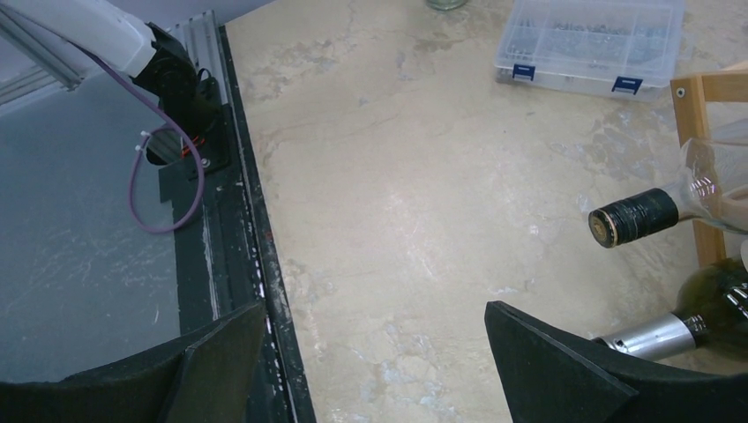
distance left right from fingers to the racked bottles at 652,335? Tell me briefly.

Close to 204 mm right.

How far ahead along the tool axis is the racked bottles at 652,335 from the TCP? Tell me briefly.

About 62 mm.

